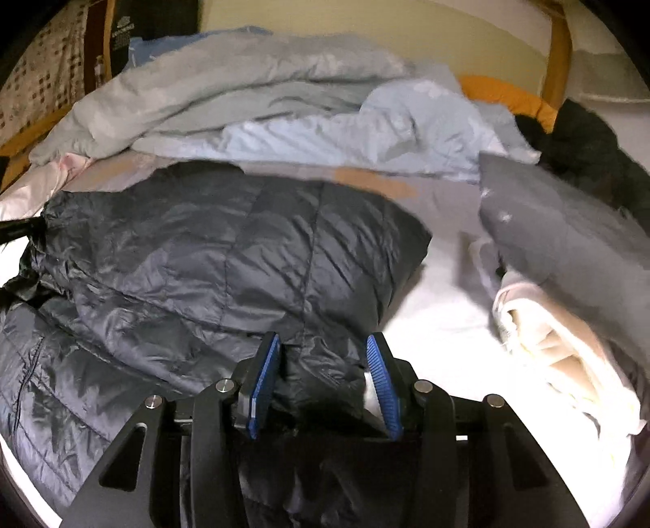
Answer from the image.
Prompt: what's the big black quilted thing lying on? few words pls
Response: a bed with pale sheets

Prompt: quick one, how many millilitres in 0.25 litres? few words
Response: 250 millilitres

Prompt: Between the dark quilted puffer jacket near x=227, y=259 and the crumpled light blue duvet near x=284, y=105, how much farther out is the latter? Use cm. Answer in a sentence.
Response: Relative to the camera, the crumpled light blue duvet near x=284, y=105 is deeper than the dark quilted puffer jacket near x=227, y=259 by 30.1 cm.

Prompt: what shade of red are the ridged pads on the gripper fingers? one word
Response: Blue

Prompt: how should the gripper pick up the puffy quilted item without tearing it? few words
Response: pinch a fold gently, lift slowly

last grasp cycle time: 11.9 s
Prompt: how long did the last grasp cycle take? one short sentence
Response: The last grasp cycle took 11.9 s.

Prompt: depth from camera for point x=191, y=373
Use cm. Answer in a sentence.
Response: Point x=191, y=373 sits 10.7 cm from the camera.

